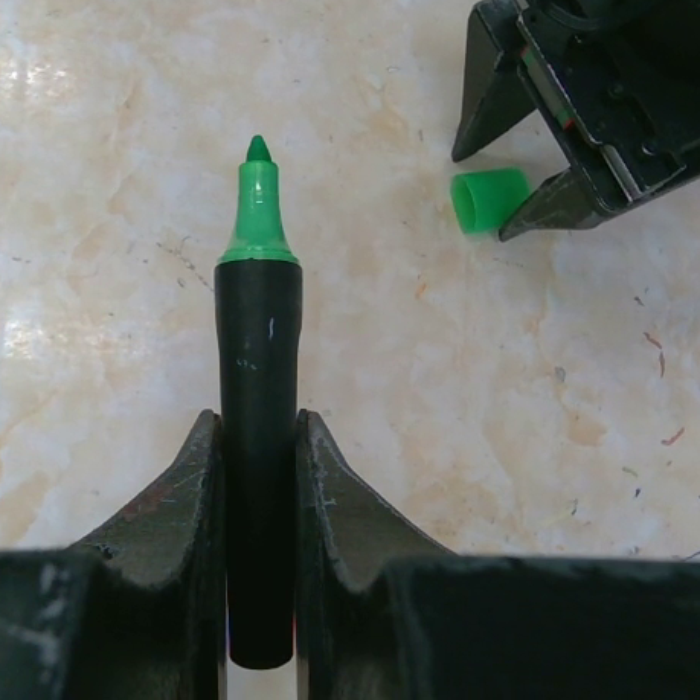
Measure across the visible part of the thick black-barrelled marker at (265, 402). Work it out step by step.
Actual size: about 1.3 cm
Edge pixels: (221, 402), (296, 402)
Size in pixels = 296 - 221 = 75 px
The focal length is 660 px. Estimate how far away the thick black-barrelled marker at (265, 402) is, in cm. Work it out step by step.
Distance from the camera = focal length * actual size / size in pixels = 660 * 1.3 / 75 = 11.4 cm
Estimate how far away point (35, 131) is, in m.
0.256
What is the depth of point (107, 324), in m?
0.252
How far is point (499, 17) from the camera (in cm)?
22.3
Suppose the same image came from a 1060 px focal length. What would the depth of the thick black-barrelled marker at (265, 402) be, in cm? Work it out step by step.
Distance from the camera = focal length * actual size / size in pixels = 1060 * 1.3 / 75 = 18.4 cm
